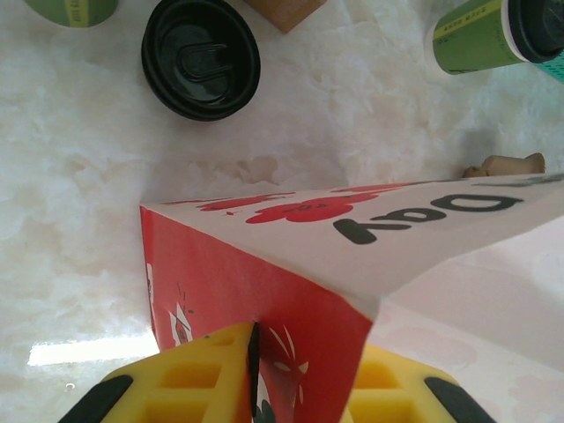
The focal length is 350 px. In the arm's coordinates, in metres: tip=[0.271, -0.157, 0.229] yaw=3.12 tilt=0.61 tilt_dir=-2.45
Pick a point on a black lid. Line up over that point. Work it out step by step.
Black lid: pixel (200, 59)
Going straight down, the gripper lands at: (154, 239)
Gap right in the image ≈ 0.033 m
Gap up in the image ≈ 0.142 m
Image right, in the arm's axes = (cos(yaw), sin(yaw)) = (cos(3.12), sin(3.12)) = (-1.000, 0.022)
Image up, in the arm's axes = (-sin(yaw), cos(yaw)) = (-0.022, -1.000)
Move = gap right * image right + gap up * image up = 0.033 * (-1.000, 0.022) + 0.142 * (-0.022, -1.000) = (-0.036, -0.141) m
New position = tip + move = (0.271, -0.157) + (-0.036, -0.141) = (0.235, -0.298) m
Length of the move = sqrt((-0.036)^2 + (-0.141)^2) = 0.146 m
Lined up before moving (within 0.02 m)? 0.146 >= 0.02, so no
